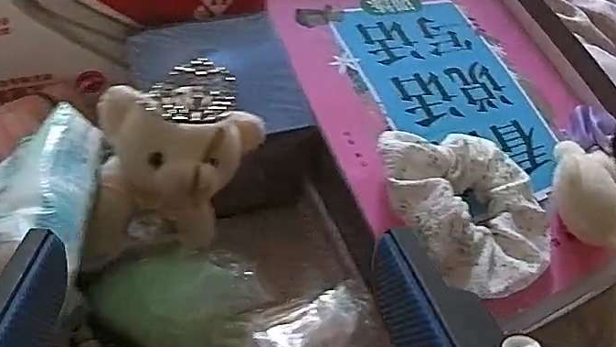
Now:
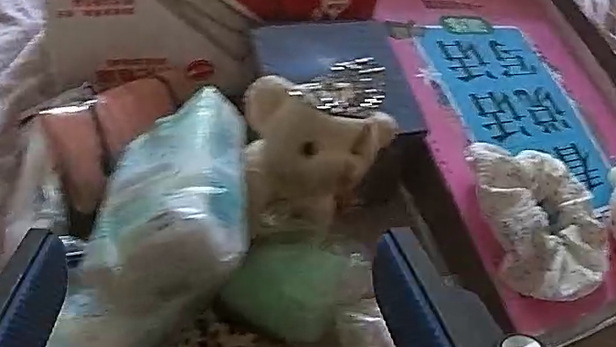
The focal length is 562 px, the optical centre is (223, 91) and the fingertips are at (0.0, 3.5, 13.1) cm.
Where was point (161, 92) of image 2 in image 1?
[43, 108]
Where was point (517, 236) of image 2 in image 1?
[431, 231]
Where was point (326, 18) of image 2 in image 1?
[210, 16]
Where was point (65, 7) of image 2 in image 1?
out of view
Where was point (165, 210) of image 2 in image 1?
out of view
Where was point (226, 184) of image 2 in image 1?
[59, 203]
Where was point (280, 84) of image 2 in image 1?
[126, 94]
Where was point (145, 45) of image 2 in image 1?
[30, 62]
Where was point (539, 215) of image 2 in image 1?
[458, 206]
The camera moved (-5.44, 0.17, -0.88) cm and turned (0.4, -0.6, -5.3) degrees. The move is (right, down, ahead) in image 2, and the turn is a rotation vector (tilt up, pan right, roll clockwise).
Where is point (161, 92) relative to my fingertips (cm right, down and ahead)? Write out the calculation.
Match in image 1: (43, 108)
Lens distortion: small
Corrected for the turn = (43, 108) rotated by (-0.4, 0.6, 5.3) degrees = (48, 95)
Disparity in x = 48 - 161 = -113 px
Pixels from centre = 48 - 223 = -175 px
Depth = (focal length × move right - pixels from centre × move ahead) / disparity = (562 × (-5.44) - (-175) × (-0.88)) / (-113) = (-3057.28 - 154) / (-113) = -3211.28 / (-113) = 28.4 cm
Right of the camera = (x - centre x) × depth / focal length = (161 - 223) × 28.4 / 562 = -3.1 cm
Down from the camera = (y - centre y) × depth / focal length = (92 - 91) × 28.4 / 562 = 0.1 cm
Offset = (right, down, depth) - fingertips = (-3.1, 0.1, 28.4) - (0.0, 3.5, 13.1) = (-3.1, -3.4, 15.3) cm
Between the fingers? no
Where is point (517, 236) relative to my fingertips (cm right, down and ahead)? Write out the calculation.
Match in image 1: (431, 231)
Lens distortion: too large to triangulate
Estimated depth ≈ 24.0 cm
Right of the camera ≈ 14.3 cm
Down from the camera ≈ 7.1 cm
Offset = (right, down, depth) - fingertips = (14.3, 7.1, 24.0) - (0.0, 3.5, 13.1) = (14.3, 3.6, 10.9) cm
Between the fingers? no
